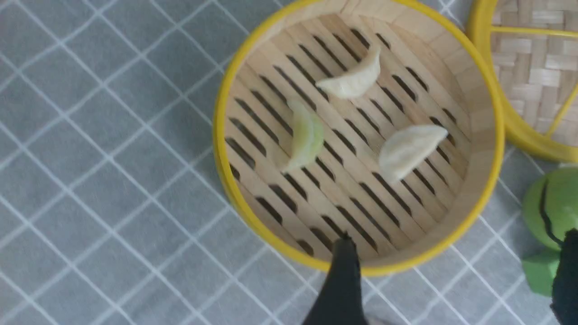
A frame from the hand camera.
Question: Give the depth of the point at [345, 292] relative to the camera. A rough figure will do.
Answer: 9 centimeters

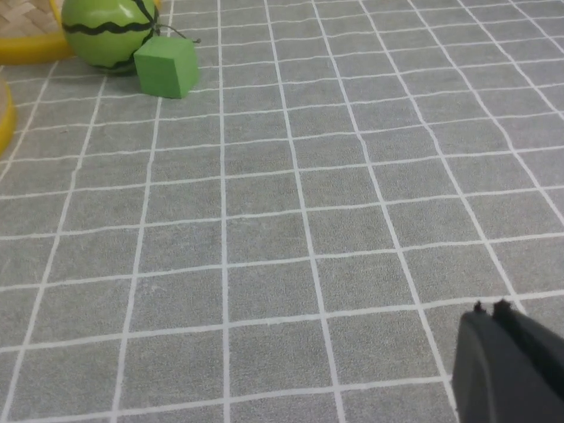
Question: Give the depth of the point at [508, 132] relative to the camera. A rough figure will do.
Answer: 38 centimeters

